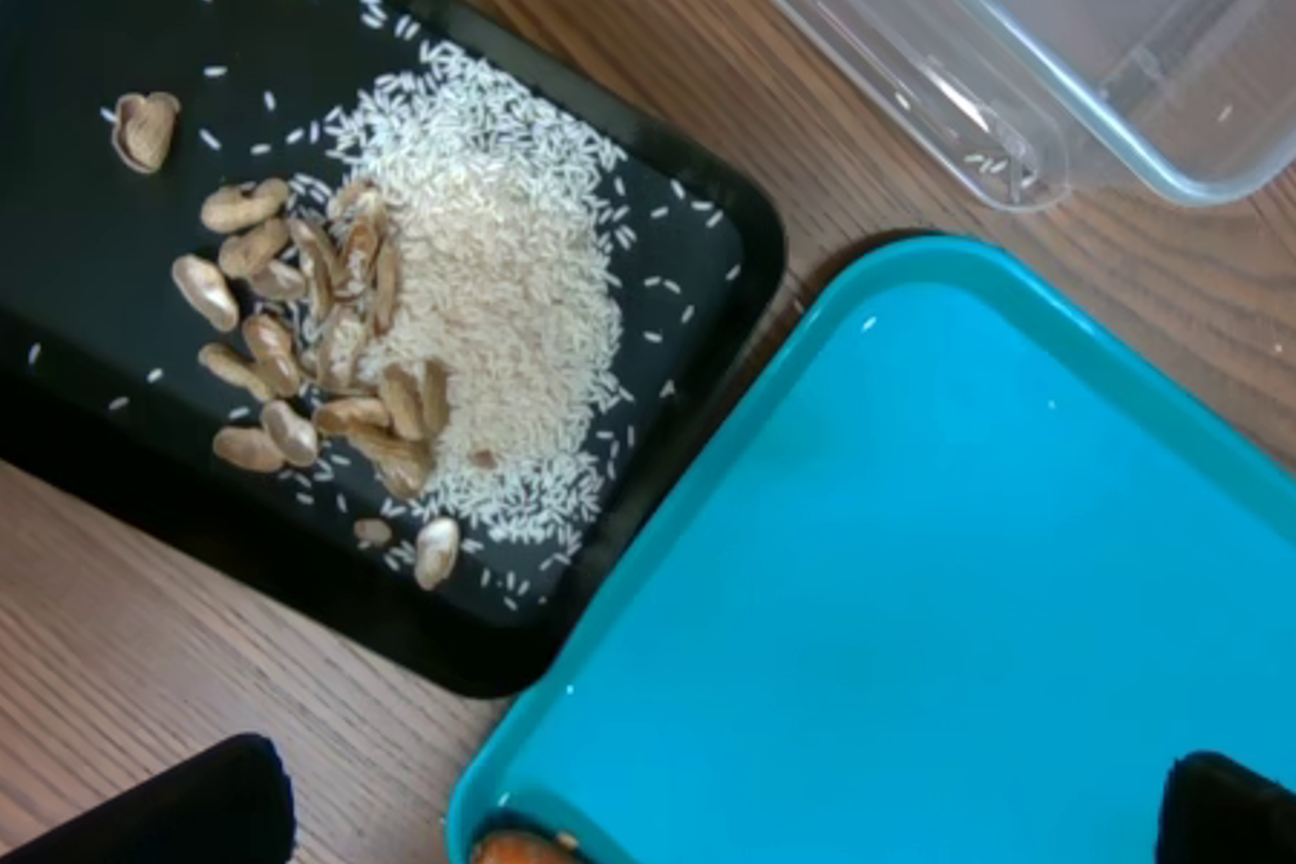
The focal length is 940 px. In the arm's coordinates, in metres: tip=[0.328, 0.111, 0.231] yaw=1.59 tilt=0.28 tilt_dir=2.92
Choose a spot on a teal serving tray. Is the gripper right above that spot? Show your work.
Teal serving tray: at (977, 588)
Going straight down, the gripper lands at: (681, 432)
Offset right in the image ≈ 0.107 m
Offset up in the image ≈ -0.057 m
Image right, in the arm's axes = (cos(yaw), sin(yaw)) = (cos(1.59), sin(1.59)) = (-0.019, 1.000)
Image up, in the arm's axes = (-sin(yaw), cos(yaw)) = (-1.000, -0.019)
Move = offset right * image right + offset up * image up = 0.107 * (-0.019, 1.000) + (-0.057) * (-1.000, -0.019) = (0.055, 0.108) m
Goal = tip + move = (0.328, 0.111) + (0.055, 0.108) = (0.383, 0.219) m
Distance to move = sqrt(0.055^2 + 0.108^2) = 0.121 m
Lined up (within 0.02 m)? 0.121 >= 0.02, so no
